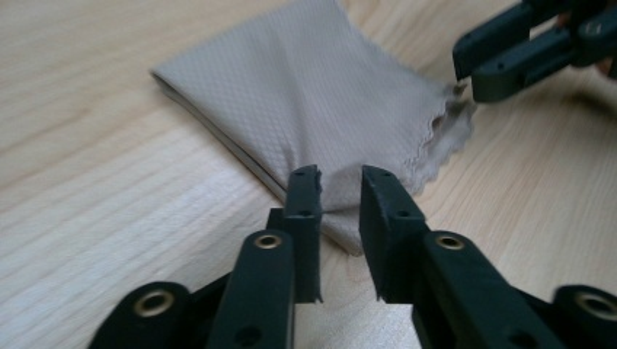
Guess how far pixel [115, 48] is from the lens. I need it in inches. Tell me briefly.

The distance between the lens and pixel [115, 48] is 6 inches.

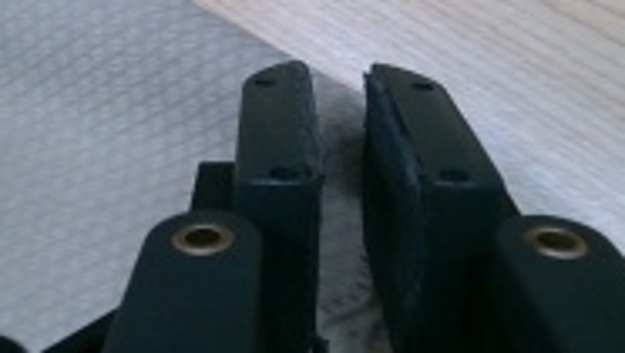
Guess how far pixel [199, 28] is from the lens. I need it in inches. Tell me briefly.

The distance between the lens and pixel [199, 28] is 5 inches.

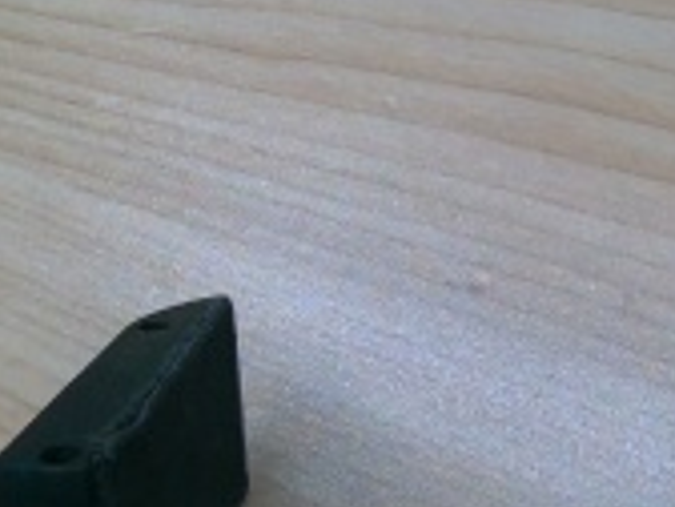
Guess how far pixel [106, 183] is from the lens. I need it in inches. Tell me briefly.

The distance between the lens and pixel [106, 183] is 5 inches.

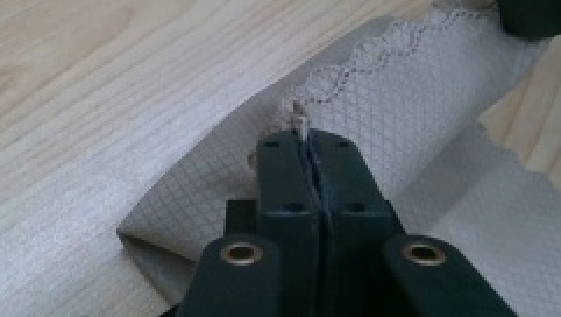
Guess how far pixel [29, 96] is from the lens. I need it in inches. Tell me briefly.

The distance between the lens and pixel [29, 96] is 6 inches.

